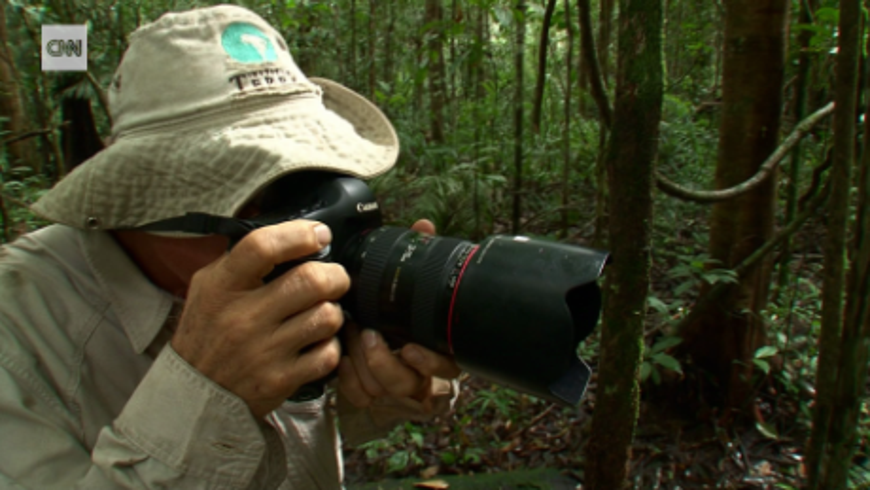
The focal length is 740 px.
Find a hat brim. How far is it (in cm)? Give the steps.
Position in the image: (224, 157)
Endpoints: (31, 207), (386, 120)
Apparent size = √((386 − 31)² + (207 − 120)²) = 366 px
Actual size ≈ 29.0 cm
Depth = focal length × actual size ÷ apparent size = 740 × 29.0 ÷ 366 = 58.6 cm
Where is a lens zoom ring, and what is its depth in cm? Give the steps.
Position in the image: (434, 296)
Endpoints: (424, 345), (441, 239)
Apparent size = √((441 − 424)² + (345 − 239)²) = 107 px
Actual size ≈ 8.4 cm
Depth = focal length × actual size ÷ apparent size = 740 × 8.4 ÷ 107 = 58.1 cm
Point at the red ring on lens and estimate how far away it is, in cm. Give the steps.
Position in the image: (454, 301)
Endpoints: (451, 352), (475, 246)
Apparent size = √((475 − 451)² + (352 − 246)²) = 109 px
Actual size ≈ 8.3 cm
Depth = focal length × actual size ÷ apparent size = 740 × 8.3 ÷ 109 = 56.3 cm
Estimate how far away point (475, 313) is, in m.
0.551
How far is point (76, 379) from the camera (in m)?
0.566
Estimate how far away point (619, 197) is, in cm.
80.8
